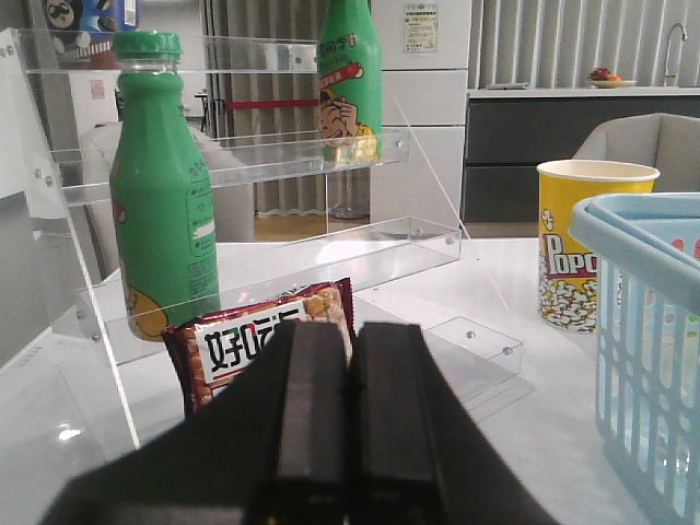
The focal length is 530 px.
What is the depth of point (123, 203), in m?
0.350
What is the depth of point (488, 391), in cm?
49.3
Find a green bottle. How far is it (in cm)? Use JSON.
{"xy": [159, 186], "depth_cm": 34.4}
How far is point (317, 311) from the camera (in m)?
0.389
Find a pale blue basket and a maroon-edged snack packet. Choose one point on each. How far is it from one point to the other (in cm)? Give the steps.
Pale blue basket: at (645, 329), depth ≈ 32.8 cm
Maroon-edged snack packet: at (228, 341), depth ≈ 34.8 cm
Gap in the image plane ≈ 25.8 cm
Depth gap = 34.8 - 32.8 = 2.0 cm
Distance = √(gap in the image plane² + depth gap²) = √(25.8² + 2.0²) = 25.9 cm
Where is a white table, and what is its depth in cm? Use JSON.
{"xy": [525, 383], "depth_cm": 50.4}
